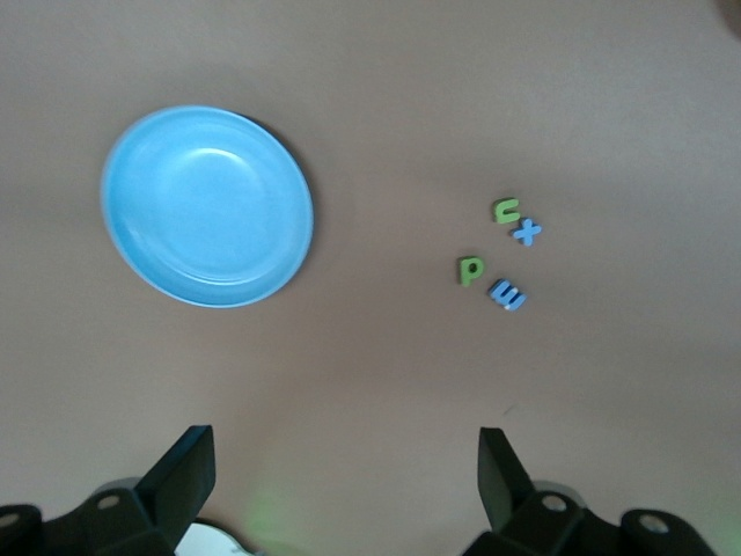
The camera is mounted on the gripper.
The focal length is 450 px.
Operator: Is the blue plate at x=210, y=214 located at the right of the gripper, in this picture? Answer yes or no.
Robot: No.
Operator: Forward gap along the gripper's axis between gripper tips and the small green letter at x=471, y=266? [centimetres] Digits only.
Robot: 33.7
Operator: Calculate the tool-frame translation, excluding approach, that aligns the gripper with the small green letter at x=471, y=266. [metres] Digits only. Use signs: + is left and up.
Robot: (-0.117, 0.051)
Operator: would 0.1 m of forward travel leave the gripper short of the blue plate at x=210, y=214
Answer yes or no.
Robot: Yes.
